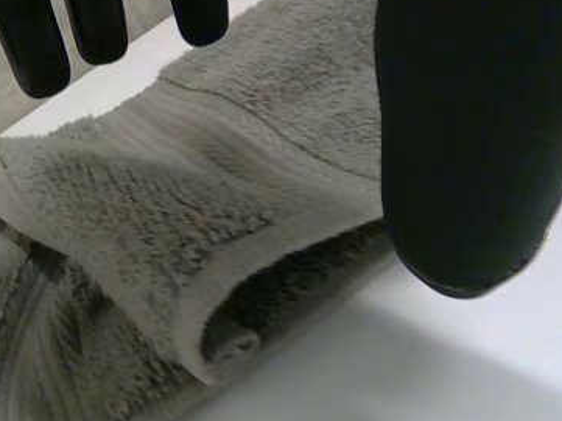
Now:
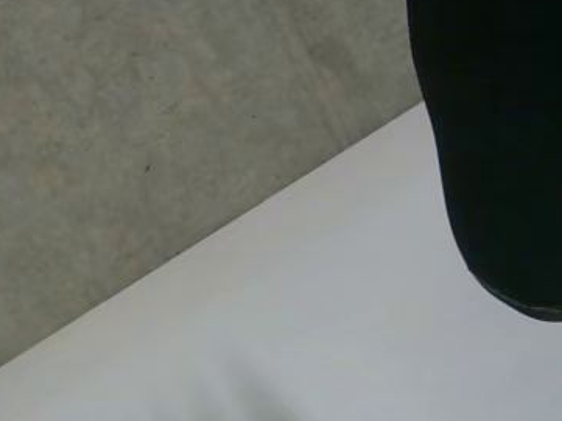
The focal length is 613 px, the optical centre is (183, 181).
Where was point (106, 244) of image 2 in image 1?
out of view
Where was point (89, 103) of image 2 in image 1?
out of view
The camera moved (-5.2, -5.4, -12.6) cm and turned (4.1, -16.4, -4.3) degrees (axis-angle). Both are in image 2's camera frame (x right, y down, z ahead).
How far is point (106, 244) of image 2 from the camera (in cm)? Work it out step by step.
Match in image 1: out of view, so can't triangulate
Depth ≈ 66.6 cm
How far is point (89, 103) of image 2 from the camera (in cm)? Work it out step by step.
Match in image 1: out of view, so can't triangulate
Depth ≈ 64.2 cm
